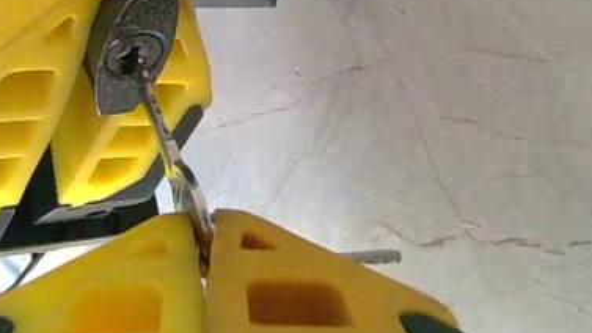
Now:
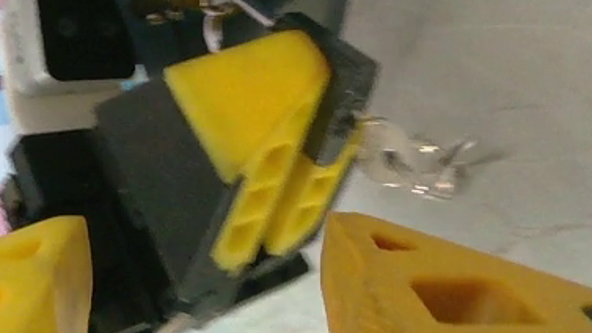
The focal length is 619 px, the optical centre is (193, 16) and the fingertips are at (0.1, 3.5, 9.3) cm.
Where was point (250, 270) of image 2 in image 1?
[27, 216]
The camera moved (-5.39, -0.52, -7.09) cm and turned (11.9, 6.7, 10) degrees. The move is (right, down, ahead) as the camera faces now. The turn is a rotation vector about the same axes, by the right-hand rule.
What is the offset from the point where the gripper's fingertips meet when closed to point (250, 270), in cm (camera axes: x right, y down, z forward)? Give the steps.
Match in image 1: (27, 216)
Lens distortion: small
Corrected for the turn = (27, 216) rotated by (-11.9, -6.7, -10) degrees = (-20, 419)
Disparity in x = -20 - 250 = -270 px
Pixels from centre = -20 - 193 = -213 px
Depth = (focal length * move right - pixels from centre * move ahead) / disparity = (619 * (-5.39) - (-213) * (-7.09)) / (-270) = (-3336.41 - 1510.17) / (-270) = -4846.58 / (-270) = 18.0 cm
Right of the camera = (x - centre x) * depth / focal length = (250 - 193) * 18.0 / 619 = 1.7 cm
Down from the camera = (y - centre y) * depth / focal length = (270 - 16) * 18.0 / 619 = 7.4 cm
From the fingertips = (right, down, depth) - fingertips = (1.7, 7.4, 18.0) - (0.1, 3.5, 9.3) = (1.6, 3.9, 8.7) cm
Would closing now pinch that exact spot? no
